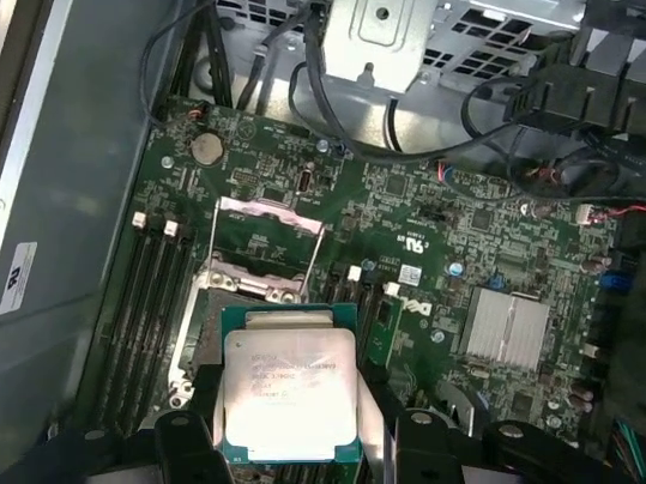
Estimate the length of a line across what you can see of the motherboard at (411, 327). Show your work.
Physical size ≈ 30.4 cm
Opposite edges: (116, 257), (584, 368)
Size in the image = √((584 - 116)² + (368 - 257)²) = 481 px
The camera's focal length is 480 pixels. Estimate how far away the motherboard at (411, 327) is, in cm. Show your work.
Depth = focal length × physical size / size in the image = 480 × 30.4 / 481 = 30.3 cm
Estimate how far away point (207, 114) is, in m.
0.31
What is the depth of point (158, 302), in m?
0.30
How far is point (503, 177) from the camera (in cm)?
31.4
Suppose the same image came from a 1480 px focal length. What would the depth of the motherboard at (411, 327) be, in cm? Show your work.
Depth = focal length × physical size / size in the image = 1480 × 30.4 / 481 = 93.5 cm
